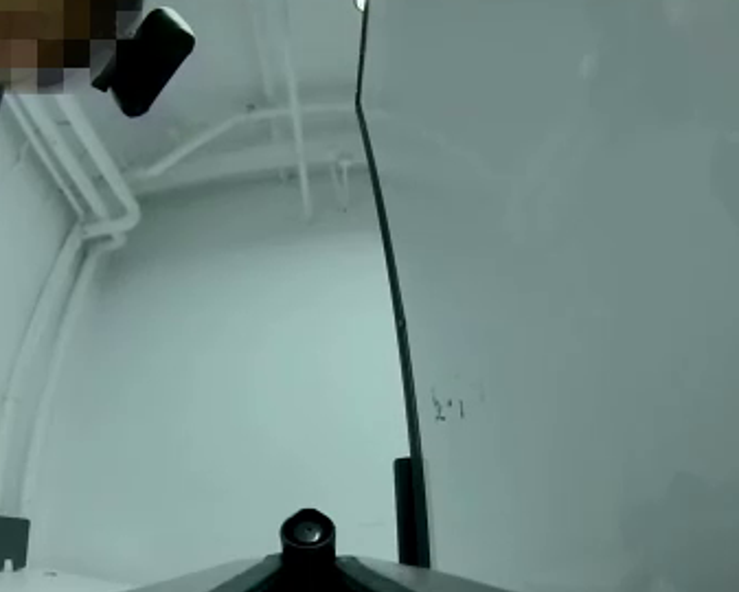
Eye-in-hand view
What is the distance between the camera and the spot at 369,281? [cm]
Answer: ~200.5 cm.
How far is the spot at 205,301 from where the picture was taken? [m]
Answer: ~1.855 m.
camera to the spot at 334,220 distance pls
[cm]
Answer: ~228.9 cm.
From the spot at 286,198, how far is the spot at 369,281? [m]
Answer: ~0.947 m.
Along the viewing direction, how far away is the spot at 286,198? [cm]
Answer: ~239.9 cm.
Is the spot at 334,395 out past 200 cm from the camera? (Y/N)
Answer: N.
